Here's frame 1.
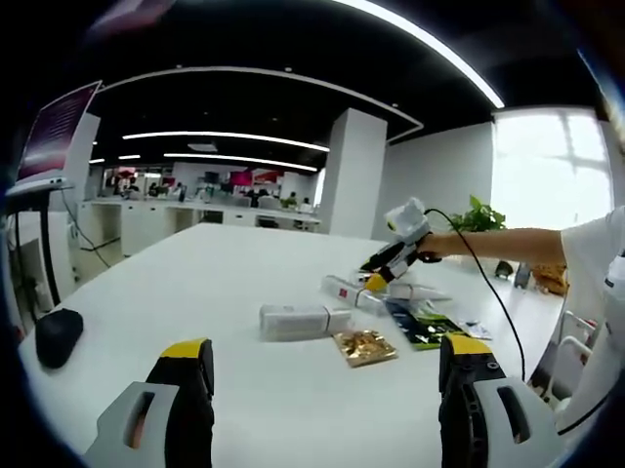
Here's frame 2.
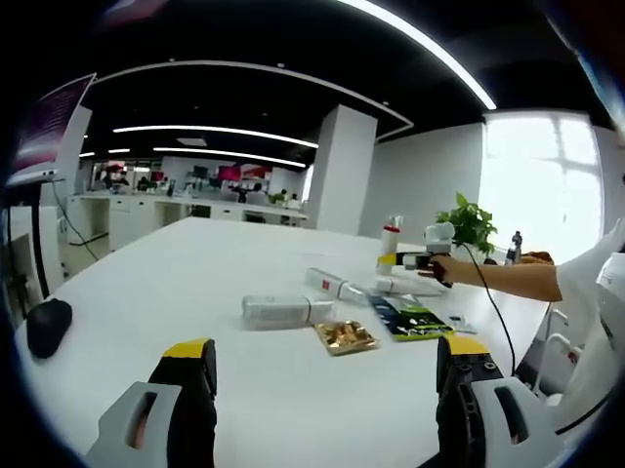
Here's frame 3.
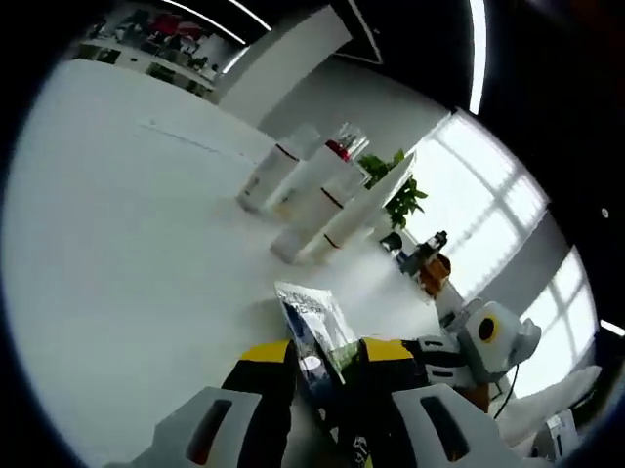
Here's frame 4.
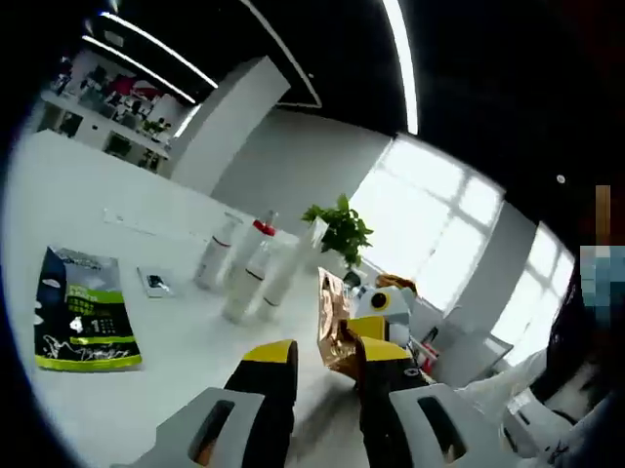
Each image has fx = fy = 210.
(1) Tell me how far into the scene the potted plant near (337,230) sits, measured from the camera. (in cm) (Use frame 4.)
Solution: 95.5
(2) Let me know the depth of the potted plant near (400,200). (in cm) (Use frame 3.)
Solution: 84.6
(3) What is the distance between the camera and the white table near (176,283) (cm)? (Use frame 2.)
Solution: 26.0
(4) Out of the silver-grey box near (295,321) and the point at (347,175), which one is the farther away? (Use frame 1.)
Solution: point at (347,175)
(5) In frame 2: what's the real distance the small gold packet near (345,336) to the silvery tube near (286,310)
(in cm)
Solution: 7.8
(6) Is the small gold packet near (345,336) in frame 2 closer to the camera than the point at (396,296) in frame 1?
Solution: yes
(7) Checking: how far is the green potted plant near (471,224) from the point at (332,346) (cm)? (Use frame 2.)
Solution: 98.5
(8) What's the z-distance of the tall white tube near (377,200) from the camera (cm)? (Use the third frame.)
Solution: 24.0
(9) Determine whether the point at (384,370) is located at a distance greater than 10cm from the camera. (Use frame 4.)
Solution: no
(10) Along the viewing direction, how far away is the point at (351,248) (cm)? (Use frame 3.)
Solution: 46.7
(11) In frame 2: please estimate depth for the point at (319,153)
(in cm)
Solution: 316.4
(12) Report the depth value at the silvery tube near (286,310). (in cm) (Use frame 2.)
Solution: 23.6
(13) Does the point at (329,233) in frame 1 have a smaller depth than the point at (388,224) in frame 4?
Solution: no
